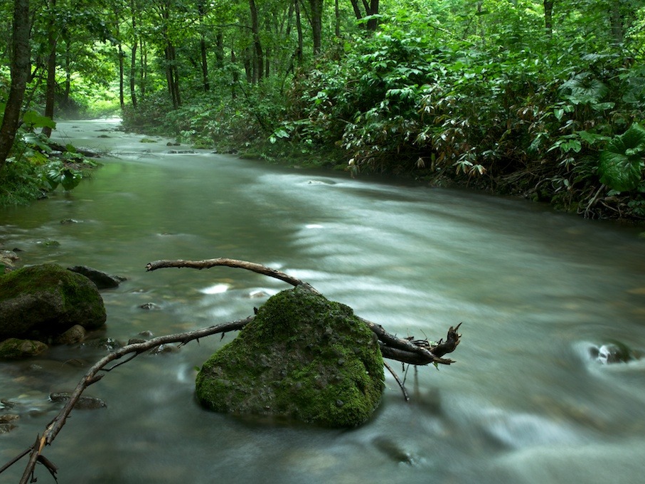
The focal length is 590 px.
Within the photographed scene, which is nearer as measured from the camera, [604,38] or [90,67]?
[604,38]

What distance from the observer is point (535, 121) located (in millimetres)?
9345

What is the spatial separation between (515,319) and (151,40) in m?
11.7

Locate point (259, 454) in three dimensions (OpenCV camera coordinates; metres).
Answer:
(-0.28, 0.96, 2.64)

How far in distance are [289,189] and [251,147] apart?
735cm

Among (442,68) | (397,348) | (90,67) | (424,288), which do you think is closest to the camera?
(397,348)

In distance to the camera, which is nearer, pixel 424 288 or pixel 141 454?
pixel 141 454

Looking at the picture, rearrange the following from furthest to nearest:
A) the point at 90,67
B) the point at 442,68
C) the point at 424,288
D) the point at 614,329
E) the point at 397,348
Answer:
the point at 90,67, the point at 442,68, the point at 424,288, the point at 614,329, the point at 397,348

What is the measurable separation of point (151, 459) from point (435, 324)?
242 centimetres

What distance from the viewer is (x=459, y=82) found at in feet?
35.6

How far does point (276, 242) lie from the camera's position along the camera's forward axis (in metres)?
6.99

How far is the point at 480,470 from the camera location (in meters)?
2.58

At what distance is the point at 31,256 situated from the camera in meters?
5.81

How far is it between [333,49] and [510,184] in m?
8.53

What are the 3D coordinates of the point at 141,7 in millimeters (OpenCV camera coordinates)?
(-3505, -4529, 11351)

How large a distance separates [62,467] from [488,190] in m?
9.59

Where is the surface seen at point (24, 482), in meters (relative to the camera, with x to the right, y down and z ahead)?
(-0.96, 0.77, 1.89)

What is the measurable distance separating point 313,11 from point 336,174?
777cm

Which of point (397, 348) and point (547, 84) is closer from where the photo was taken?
point (397, 348)

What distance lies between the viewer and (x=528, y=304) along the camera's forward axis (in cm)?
489

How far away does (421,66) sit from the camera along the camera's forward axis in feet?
42.5

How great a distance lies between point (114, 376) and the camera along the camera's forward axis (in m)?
3.38

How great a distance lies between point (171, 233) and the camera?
24.0 ft
